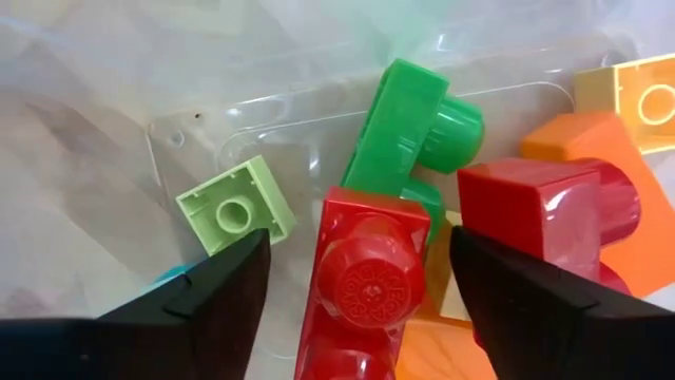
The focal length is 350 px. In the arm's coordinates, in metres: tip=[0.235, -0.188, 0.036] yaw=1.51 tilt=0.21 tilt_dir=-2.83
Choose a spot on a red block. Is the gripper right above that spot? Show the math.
Red block: pixel (359, 285)
Where the gripper would land: (368, 247)
Offset right in the image: about -0.003 m
Offset up in the image: about 0.002 m
Image right, in the arm's axes = (cos(yaw), sin(yaw)) = (cos(1.51), sin(1.51)) = (0.061, 0.998)
Image up, in the arm's axes = (-sin(yaw), cos(yaw)) = (-0.998, 0.061)
Move = offset right * image right + offset up * image up = -0.003 * (0.061, 0.998) + 0.002 * (-0.998, 0.061) = (-0.002, -0.003) m
Target = tip + move = (0.235, -0.188) + (-0.002, -0.003) = (0.233, -0.191) m
Distance to move = sqrt((-0.002)^2 + (-0.003)^2) = 0.004 m
Lined up (within 0.02 m)? 0.004 < 0.02, so yes
